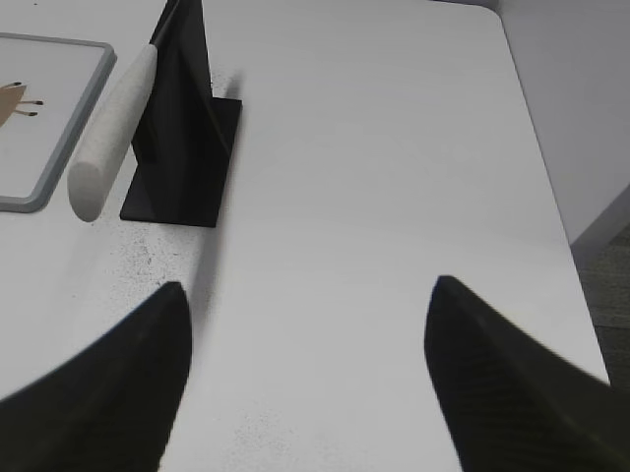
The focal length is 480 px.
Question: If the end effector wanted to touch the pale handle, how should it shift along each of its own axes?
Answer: 0.103 m left, 0.002 m up and 0.140 m forward in the gripper frame.

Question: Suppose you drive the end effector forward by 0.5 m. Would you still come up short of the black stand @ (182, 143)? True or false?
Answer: False

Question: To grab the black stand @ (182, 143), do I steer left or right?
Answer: Left!

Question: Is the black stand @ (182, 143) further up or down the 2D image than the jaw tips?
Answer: In the 2D image, the black stand @ (182, 143) appears further up.

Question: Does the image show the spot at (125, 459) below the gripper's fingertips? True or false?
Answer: True.

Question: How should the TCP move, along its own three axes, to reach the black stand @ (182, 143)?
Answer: The TCP reaches the black stand @ (182, 143) after a tool-frame translation of 0.097 m left, 0.030 m down and 0.272 m forward.

